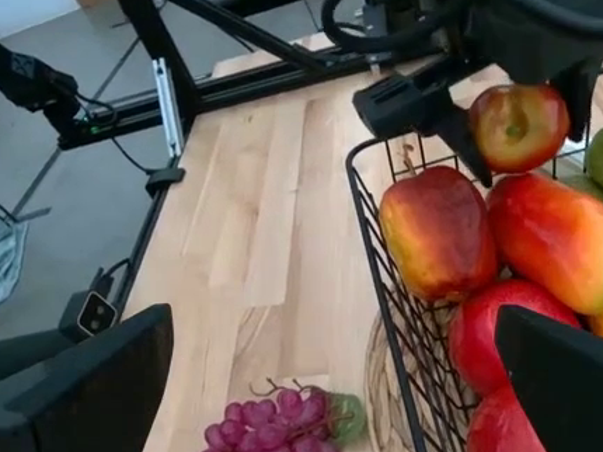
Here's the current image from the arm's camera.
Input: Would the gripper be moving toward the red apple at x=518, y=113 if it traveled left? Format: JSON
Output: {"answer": false}
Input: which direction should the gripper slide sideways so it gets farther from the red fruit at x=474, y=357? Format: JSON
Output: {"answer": "left"}
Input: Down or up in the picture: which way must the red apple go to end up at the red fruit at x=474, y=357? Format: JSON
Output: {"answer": "down"}
